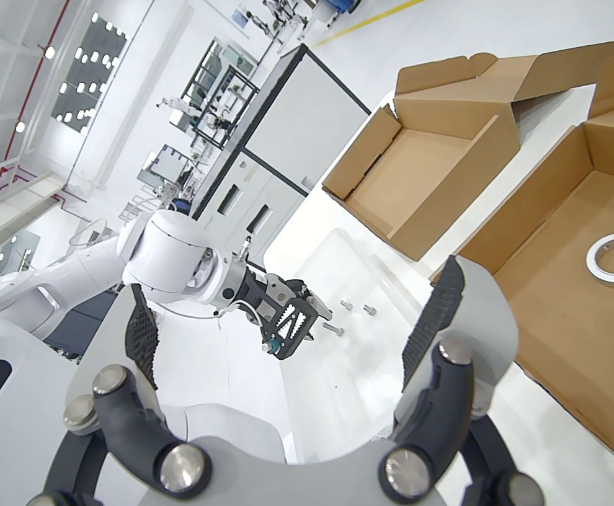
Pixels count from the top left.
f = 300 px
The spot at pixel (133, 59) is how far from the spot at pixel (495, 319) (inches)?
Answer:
243.4 inches
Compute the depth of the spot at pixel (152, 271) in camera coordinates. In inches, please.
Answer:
13.1 inches
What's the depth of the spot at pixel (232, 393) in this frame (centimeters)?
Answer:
196.4 centimeters
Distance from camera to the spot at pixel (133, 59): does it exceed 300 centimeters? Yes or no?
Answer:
yes
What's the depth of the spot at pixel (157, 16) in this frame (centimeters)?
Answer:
450.3 centimeters
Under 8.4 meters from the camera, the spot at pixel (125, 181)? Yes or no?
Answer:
yes
